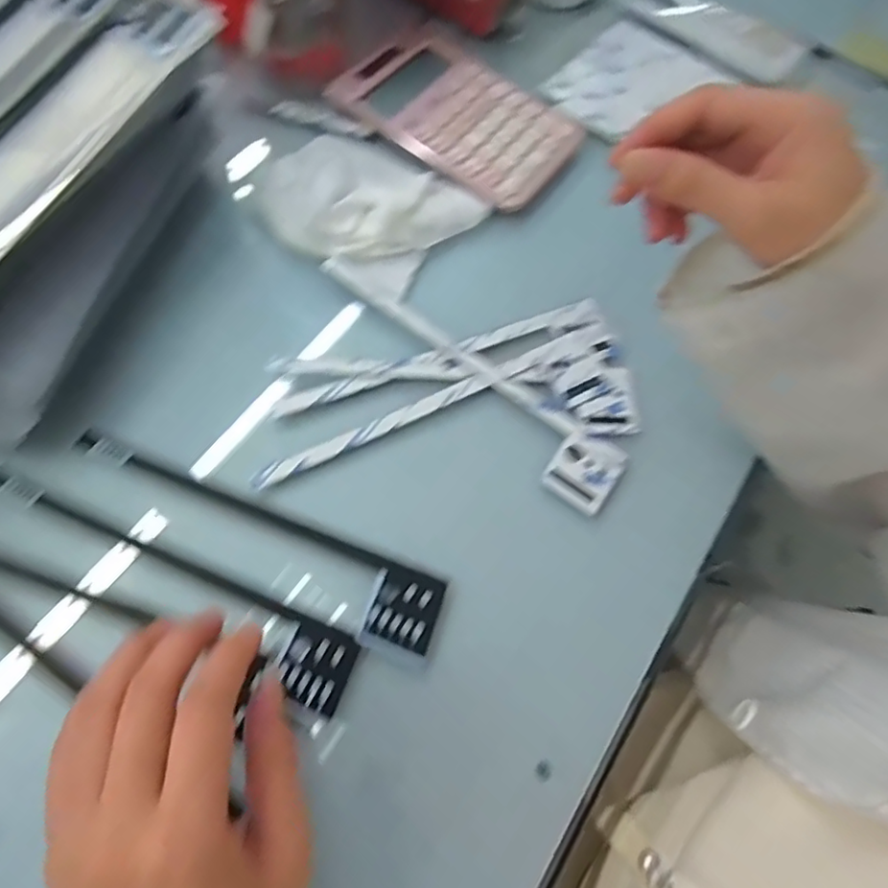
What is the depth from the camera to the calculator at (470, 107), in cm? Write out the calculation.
Opposite edges: (368, 54), (555, 177)
Physical size across the line of sight ≈ 17.2 cm
Size in pixels = sqrt((555 - 368)^2 + (177 - 54)^2) = 224 px
Focal length ≈ 590 px
Distance from the camera = focal length * physical size / size in pixels = 590 * 17.2 / 224 = 45.3 cm
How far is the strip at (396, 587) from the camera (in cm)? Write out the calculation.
Opposite edges: (75, 446), (443, 604)
Physical size across the line of sight ≈ 21.6 cm
Size in pixels = sqrt((443 - 75)^2 + (604 - 446)^2) = 400 px
Distance from the camera = focal length * physical size / size in pixels = 590 * 21.6 / 400 = 31.9 cm
